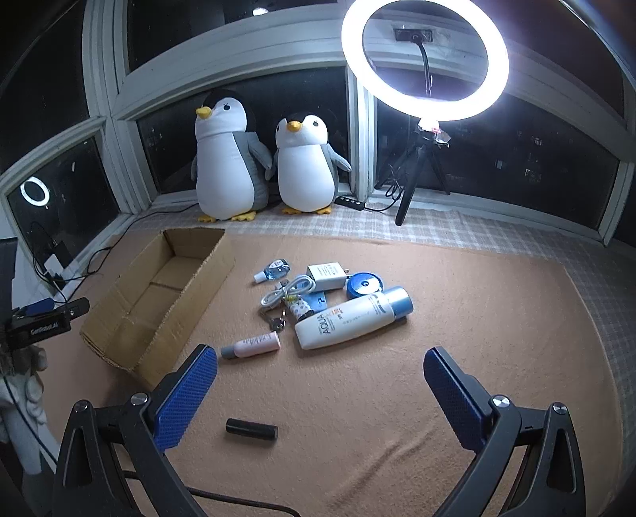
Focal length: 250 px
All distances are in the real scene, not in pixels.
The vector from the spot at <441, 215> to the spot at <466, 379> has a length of 49.6 cm.
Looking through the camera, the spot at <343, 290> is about 34.7 cm away.
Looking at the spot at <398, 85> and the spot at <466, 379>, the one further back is the spot at <398, 85>.
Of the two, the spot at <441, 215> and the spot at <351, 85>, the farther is the spot at <441, 215>.
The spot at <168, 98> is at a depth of 41.4 cm.
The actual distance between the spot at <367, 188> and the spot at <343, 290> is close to 29.4 cm.
